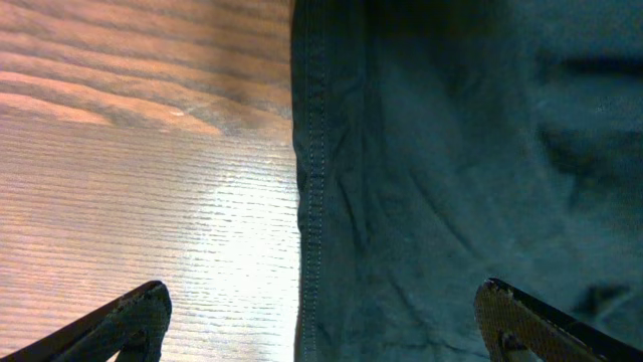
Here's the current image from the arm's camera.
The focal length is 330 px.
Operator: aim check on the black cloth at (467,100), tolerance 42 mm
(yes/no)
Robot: No
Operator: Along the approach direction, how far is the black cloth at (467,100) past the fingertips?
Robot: About 12.0 cm
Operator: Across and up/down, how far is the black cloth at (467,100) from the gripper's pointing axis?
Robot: 8.4 cm right; 3.2 cm up
